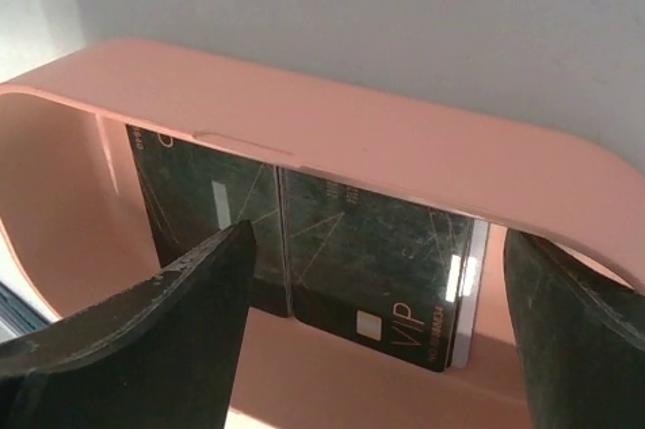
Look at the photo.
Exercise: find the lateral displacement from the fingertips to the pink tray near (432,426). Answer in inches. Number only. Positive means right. 0.6
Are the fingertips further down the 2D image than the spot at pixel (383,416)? no
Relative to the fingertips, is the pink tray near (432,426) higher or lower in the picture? lower
